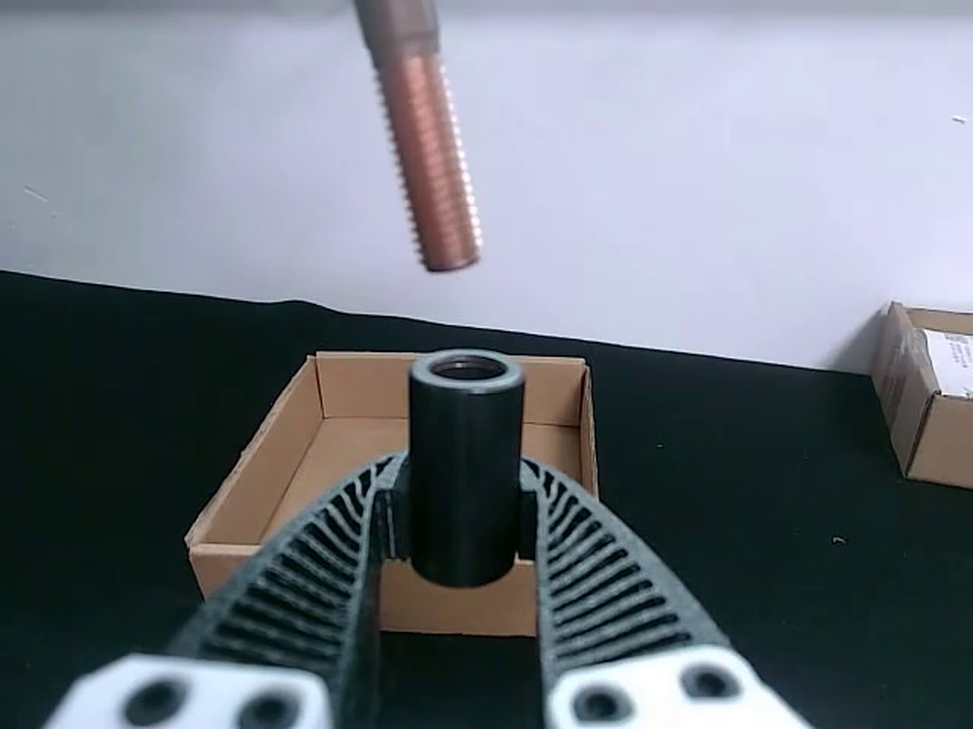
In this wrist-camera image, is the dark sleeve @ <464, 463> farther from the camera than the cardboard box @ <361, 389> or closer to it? closer
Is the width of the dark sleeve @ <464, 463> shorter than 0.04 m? yes
